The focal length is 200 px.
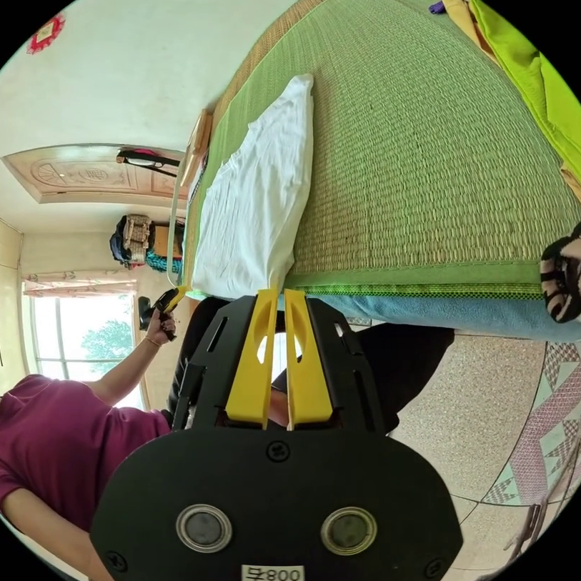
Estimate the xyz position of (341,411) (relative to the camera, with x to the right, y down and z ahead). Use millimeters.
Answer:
(18, 40, 59)

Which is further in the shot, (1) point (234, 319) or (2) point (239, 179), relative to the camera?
(2) point (239, 179)

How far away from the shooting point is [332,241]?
0.197 m

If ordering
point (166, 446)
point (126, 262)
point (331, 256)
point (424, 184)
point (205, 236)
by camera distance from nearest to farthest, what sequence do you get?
1. point (166, 446)
2. point (424, 184)
3. point (331, 256)
4. point (205, 236)
5. point (126, 262)

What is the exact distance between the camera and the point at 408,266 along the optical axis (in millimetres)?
134

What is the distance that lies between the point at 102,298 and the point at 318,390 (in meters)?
3.483

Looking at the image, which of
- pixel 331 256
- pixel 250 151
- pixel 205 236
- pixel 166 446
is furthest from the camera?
pixel 205 236

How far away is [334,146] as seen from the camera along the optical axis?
0.198 metres

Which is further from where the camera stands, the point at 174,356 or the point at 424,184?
the point at 174,356

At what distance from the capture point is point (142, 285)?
2.428 metres

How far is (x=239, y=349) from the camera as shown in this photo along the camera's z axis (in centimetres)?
7.9

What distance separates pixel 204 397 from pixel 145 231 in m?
2.547

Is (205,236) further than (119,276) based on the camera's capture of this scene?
No

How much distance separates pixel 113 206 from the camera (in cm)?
152.9

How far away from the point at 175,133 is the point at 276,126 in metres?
1.137

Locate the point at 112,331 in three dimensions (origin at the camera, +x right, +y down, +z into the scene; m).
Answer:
(-2.726, 0.605, 2.289)

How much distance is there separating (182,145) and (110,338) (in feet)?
9.712

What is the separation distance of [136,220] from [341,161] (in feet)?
8.236

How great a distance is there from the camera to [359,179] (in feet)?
0.563

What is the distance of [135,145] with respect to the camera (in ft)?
2.868

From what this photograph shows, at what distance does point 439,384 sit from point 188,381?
72.7 centimetres

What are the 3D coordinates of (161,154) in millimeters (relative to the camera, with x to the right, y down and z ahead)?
(-872, -958, 1026)

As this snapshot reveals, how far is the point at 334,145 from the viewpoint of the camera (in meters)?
0.198
